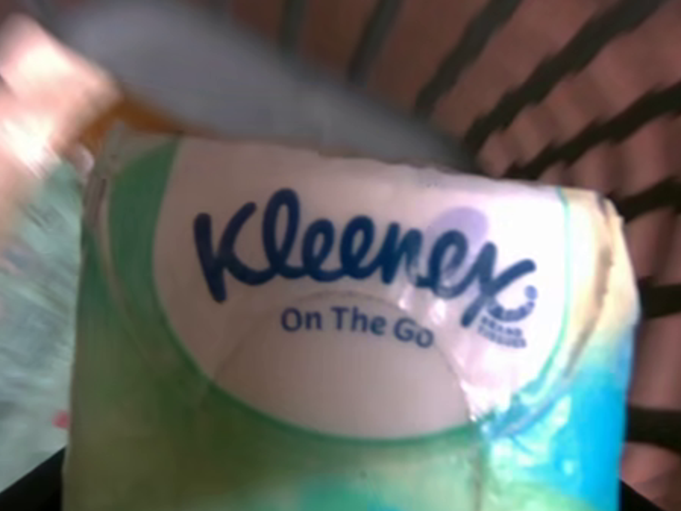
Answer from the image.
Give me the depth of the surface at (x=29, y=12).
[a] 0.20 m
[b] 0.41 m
[a]
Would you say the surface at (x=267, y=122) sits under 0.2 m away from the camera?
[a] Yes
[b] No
[b]
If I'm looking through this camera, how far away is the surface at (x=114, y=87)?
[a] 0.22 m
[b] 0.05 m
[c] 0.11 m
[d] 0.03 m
[a]
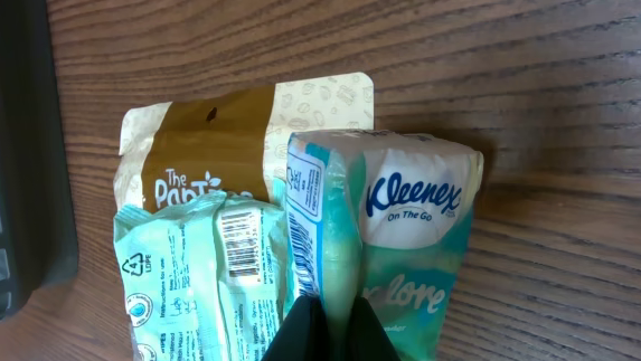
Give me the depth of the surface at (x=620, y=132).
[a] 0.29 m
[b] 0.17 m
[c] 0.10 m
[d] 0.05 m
[c]
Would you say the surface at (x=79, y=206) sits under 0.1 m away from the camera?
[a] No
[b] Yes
[a]
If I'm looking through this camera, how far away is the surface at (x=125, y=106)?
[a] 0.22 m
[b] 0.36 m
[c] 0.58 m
[a]
